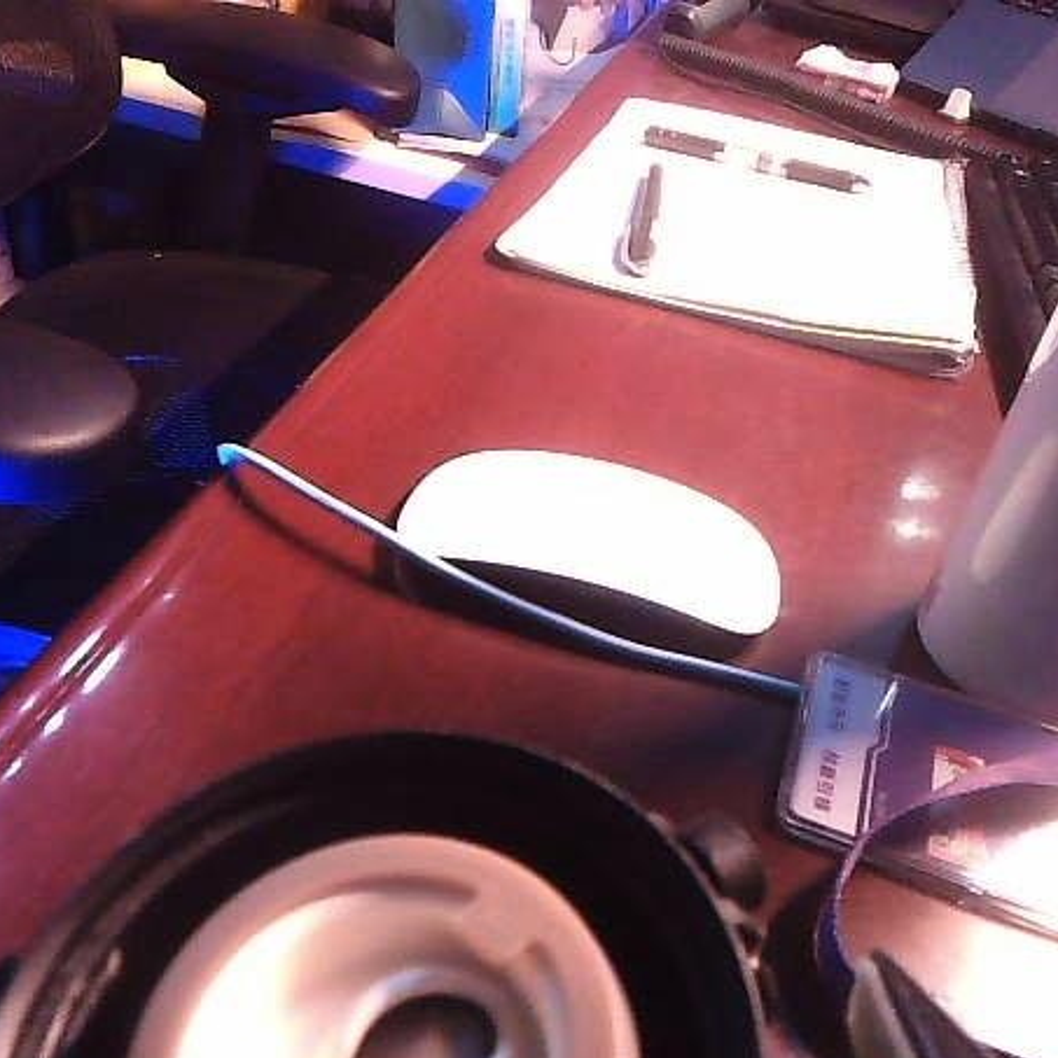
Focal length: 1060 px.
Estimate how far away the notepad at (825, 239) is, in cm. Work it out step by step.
Physical size ≈ 21.9 cm
Edges: (562, 173), (969, 275)
Size in pixels = √((969 - 562)² + (275 - 173)²) = 420 px
Depth = focal length × physical size / size in pixels = 1060 × 21.9 / 420 = 55.3 cm
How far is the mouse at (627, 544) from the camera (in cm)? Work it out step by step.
Physical size ≈ 11.5 cm
Edges: (406, 500), (779, 575)
Size in pixels = √((779 - 406)² + (575 - 500)²) = 380 px
Depth = focal length × physical size / size in pixels = 1060 × 11.5 / 380 = 32.1 cm
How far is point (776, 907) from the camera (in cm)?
23.5
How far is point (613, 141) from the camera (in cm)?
63.6
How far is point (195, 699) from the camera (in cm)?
25.7
